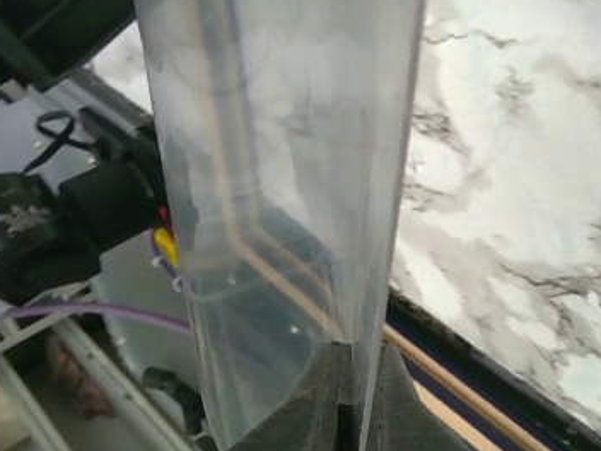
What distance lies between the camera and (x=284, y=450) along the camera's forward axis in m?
0.085

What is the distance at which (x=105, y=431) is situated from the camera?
114.15 inches

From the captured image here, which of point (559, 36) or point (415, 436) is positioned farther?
point (559, 36)

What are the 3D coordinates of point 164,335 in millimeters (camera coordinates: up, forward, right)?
(-131, 811, -158)

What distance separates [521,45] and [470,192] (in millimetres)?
71

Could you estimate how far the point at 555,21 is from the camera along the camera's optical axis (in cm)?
20.6

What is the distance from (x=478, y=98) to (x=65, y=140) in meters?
0.417

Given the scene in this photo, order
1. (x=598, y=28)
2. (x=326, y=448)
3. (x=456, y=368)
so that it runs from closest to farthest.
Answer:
(x=326, y=448) < (x=598, y=28) < (x=456, y=368)

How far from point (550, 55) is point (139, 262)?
55.9 cm

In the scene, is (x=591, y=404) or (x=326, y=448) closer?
(x=326, y=448)

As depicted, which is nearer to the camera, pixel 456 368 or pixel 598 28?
pixel 598 28

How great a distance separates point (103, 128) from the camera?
574 millimetres

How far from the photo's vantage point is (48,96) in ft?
2.244

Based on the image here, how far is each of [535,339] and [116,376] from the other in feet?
8.959

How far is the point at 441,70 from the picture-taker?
10.05 inches

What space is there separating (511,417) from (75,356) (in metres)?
2.897

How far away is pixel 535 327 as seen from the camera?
281 millimetres

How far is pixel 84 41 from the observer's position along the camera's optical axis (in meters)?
0.323

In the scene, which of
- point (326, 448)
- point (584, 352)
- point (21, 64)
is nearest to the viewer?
point (326, 448)

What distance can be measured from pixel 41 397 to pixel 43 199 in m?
2.755

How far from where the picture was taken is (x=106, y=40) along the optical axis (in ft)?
1.076

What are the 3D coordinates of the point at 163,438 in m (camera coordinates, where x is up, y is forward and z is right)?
(-0.840, 2.684, -0.537)

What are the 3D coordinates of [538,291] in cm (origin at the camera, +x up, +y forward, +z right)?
(-2.7, 26.9, 9.9)
